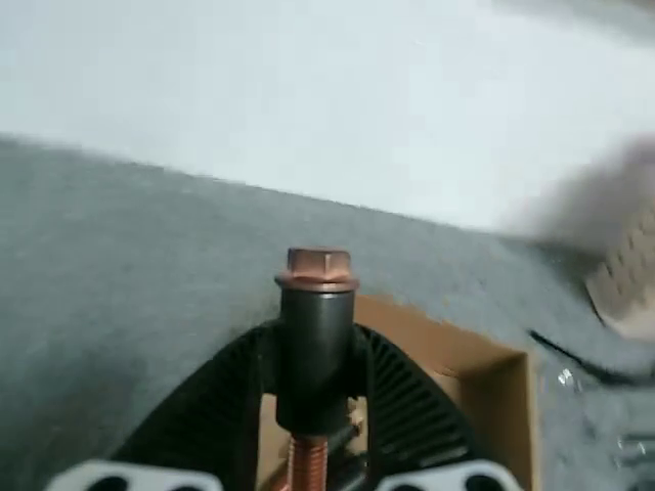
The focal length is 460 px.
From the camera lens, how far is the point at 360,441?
10.77 inches

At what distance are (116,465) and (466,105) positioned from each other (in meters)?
0.385

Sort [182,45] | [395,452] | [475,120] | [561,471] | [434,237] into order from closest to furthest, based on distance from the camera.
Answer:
[395,452] < [561,471] < [182,45] < [475,120] < [434,237]

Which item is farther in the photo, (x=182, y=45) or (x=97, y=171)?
(x=97, y=171)

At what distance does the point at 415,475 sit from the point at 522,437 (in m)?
0.210

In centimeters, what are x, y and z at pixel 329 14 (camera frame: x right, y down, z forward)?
(-0.8, -17.5, 35.0)

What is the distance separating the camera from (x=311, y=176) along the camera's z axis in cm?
43.5

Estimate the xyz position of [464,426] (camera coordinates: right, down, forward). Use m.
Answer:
(0.024, 0.034, 0.089)

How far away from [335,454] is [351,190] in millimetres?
251

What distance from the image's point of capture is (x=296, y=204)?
17.33 inches

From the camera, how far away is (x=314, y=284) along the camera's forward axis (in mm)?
116

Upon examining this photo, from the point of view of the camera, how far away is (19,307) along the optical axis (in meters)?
0.295

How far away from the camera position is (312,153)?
42.0 centimetres

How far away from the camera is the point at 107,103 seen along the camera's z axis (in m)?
0.390

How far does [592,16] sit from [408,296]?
0.257 metres

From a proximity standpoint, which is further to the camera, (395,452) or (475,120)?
(475,120)

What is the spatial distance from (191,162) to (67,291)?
6.41 inches

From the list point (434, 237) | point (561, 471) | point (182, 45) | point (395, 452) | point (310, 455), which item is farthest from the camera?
point (434, 237)

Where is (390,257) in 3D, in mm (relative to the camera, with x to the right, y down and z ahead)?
(45, 10, 412)

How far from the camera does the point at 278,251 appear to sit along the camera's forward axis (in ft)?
1.264

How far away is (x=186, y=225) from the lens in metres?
0.385

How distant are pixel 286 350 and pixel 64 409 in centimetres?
20.1

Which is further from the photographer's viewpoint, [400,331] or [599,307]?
[599,307]
